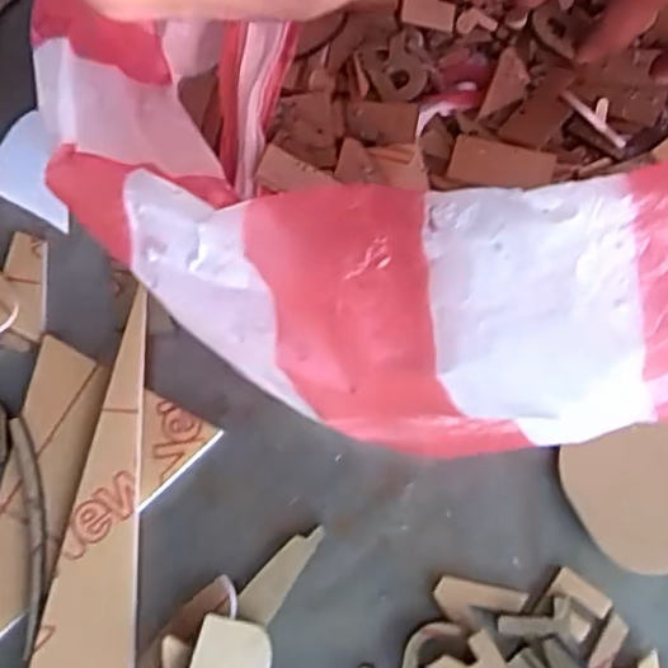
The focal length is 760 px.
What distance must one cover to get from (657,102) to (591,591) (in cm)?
18.8

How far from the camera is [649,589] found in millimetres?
264

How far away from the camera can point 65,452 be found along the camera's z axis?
287 millimetres

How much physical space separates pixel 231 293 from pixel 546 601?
0.529 feet

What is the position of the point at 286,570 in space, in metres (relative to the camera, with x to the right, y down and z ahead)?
(-0.016, 0.083, 0.274)

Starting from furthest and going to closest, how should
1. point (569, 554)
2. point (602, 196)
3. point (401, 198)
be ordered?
point (569, 554)
point (401, 198)
point (602, 196)

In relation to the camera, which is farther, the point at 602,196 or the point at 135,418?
the point at 135,418

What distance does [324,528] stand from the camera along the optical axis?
0.28m

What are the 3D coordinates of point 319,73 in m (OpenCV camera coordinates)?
(-0.005, -0.101, 0.290)

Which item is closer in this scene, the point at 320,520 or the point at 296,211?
the point at 296,211

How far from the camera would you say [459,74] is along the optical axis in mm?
302

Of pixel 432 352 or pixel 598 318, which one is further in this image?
pixel 432 352

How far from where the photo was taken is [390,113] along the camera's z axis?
28.8 centimetres

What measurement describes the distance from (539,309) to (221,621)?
0.560ft

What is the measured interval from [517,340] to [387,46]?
0.594ft

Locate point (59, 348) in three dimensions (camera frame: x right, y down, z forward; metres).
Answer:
(-0.101, 0.005, 0.295)

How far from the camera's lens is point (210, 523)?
0.28 metres

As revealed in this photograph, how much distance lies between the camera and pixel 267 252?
0.18 metres

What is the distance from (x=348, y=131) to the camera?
0.29 meters

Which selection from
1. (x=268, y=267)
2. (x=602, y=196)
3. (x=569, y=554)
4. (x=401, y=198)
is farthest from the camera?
(x=569, y=554)

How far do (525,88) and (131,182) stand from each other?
0.17 m

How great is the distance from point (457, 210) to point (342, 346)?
1.84 inches

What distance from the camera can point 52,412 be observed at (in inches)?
11.43
